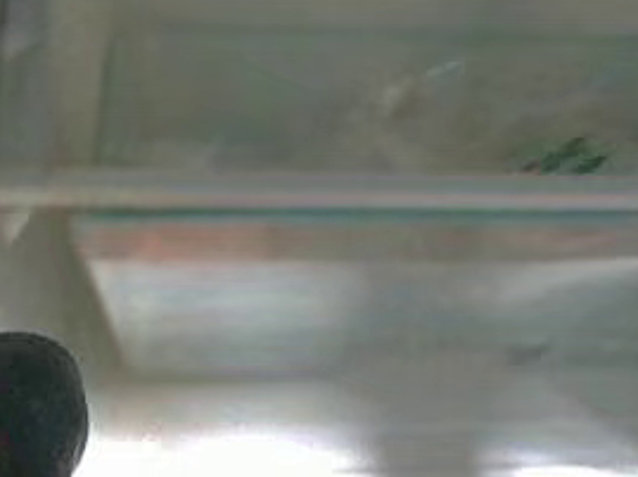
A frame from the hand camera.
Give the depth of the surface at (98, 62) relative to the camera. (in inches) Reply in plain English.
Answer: The surface at (98, 62) has a depth from the camera of 15.2 inches.
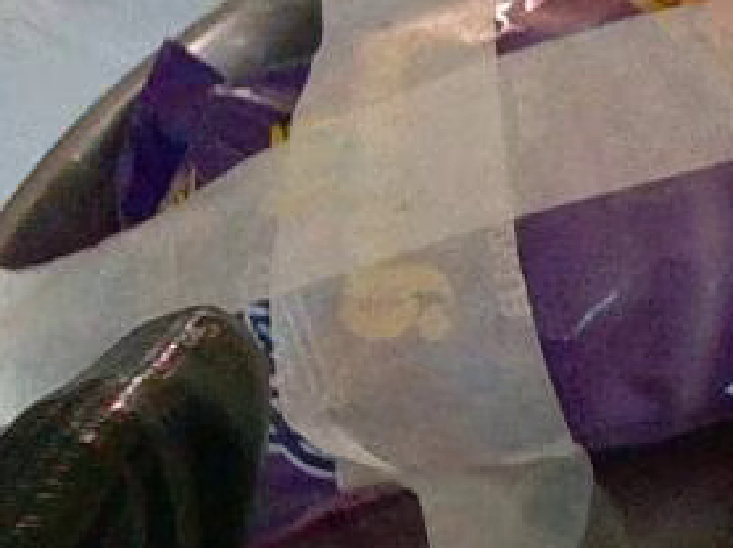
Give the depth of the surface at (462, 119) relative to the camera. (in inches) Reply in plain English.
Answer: The surface at (462, 119) has a depth from the camera of 5.6 inches.
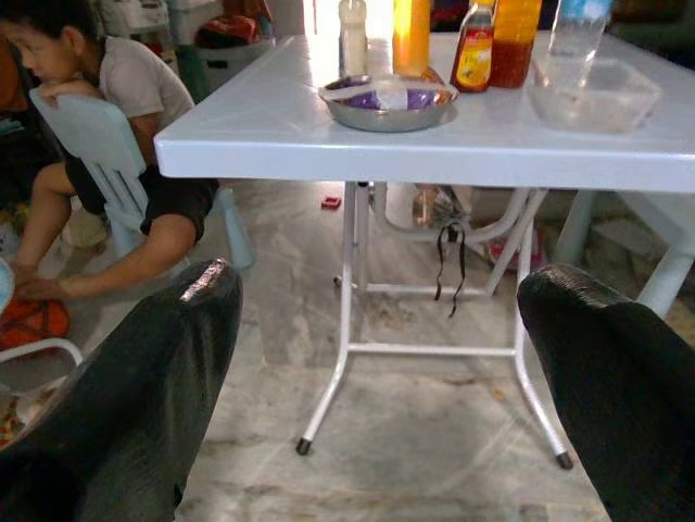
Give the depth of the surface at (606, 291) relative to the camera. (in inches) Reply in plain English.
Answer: The surface at (606, 291) has a depth from the camera of 3.2 inches.
